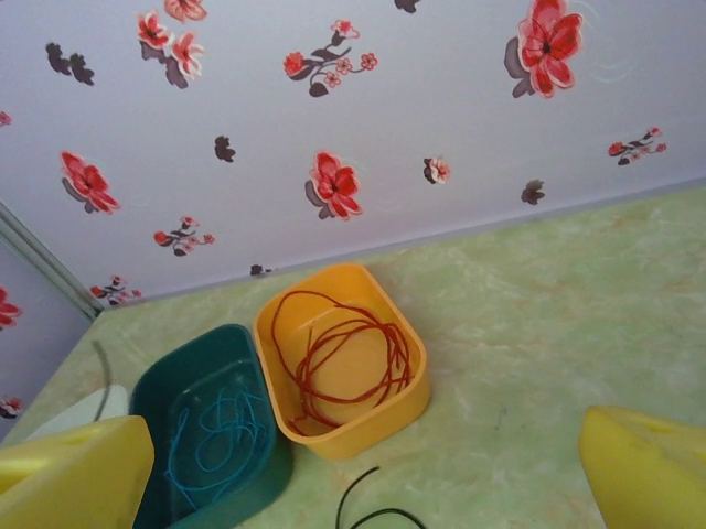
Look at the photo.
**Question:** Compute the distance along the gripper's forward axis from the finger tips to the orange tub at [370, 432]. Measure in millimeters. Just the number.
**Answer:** 236

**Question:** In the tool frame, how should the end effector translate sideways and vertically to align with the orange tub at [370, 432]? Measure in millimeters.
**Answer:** right by 11 and down by 245

